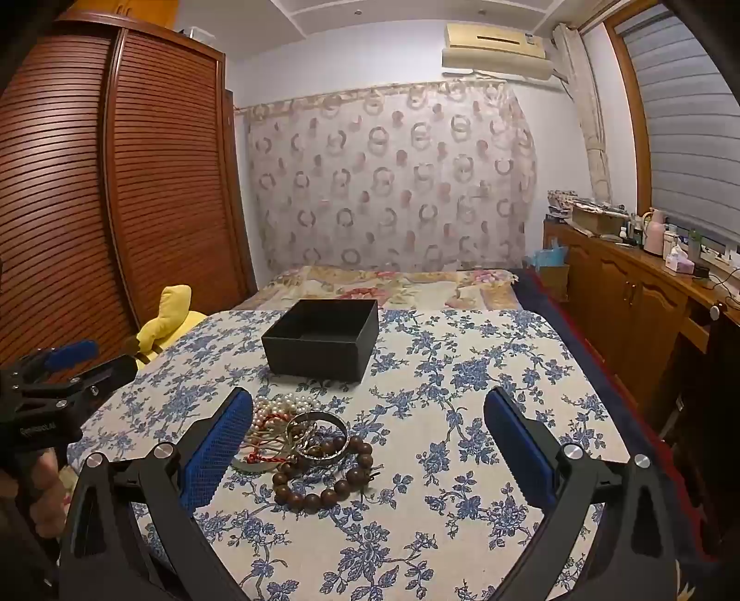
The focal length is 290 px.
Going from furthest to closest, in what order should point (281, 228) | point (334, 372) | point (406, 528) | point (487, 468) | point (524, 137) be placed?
point (281, 228) > point (524, 137) > point (334, 372) > point (487, 468) > point (406, 528)

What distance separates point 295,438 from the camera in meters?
0.251

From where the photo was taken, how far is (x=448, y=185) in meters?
1.954

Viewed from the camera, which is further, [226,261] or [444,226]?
[444,226]

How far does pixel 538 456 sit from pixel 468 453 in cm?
19.1

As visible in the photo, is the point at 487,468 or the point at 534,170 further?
the point at 534,170

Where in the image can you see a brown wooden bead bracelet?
[324, 476]

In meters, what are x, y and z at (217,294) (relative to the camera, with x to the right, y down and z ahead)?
(-0.725, -0.085, 1.234)

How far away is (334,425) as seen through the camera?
0.917ft

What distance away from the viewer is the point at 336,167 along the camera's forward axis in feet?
6.612

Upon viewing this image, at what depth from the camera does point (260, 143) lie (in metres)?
1.978

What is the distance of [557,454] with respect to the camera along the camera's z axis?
6.0 cm

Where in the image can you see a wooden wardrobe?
[116,185]

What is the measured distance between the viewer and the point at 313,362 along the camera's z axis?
13.50 inches

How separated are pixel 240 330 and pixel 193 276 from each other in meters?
0.786

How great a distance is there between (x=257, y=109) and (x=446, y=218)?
1.862 m

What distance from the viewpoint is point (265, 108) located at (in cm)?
183.9

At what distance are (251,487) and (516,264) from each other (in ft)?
7.699

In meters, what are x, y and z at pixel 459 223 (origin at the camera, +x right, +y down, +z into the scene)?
(0.705, -0.682, 2.060)
